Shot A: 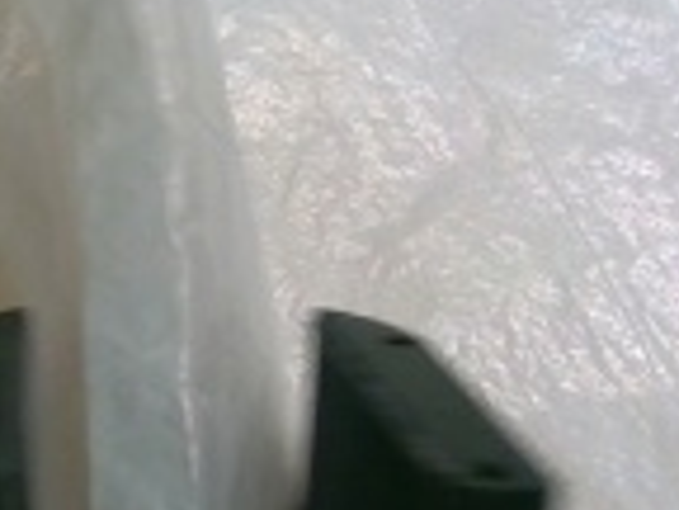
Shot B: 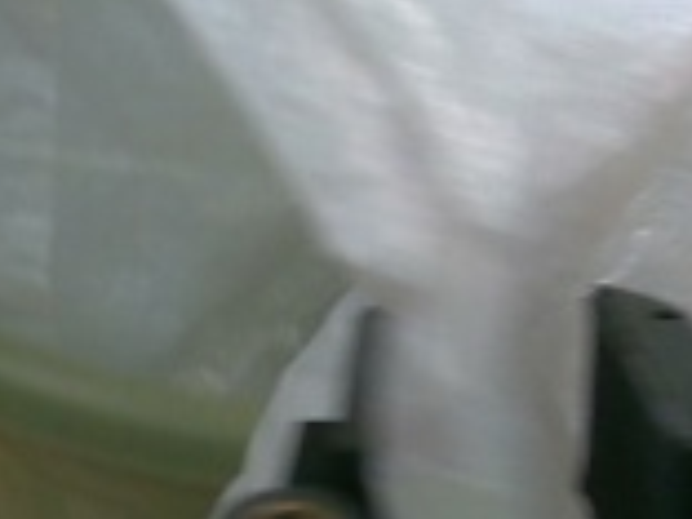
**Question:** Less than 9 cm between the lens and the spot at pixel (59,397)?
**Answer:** Nope

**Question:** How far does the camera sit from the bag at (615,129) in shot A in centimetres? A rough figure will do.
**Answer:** Around 16 cm.

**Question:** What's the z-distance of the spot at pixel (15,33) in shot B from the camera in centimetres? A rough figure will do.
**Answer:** Looks like 13 cm.

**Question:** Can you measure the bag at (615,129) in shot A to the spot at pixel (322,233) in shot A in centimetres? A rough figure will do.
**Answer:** Close to 5 cm.

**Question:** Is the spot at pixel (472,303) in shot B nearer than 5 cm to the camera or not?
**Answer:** Nope

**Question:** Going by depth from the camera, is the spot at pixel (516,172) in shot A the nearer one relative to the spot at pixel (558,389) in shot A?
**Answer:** Nope

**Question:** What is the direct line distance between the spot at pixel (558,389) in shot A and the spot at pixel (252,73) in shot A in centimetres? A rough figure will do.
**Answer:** Best guess: 6 cm.

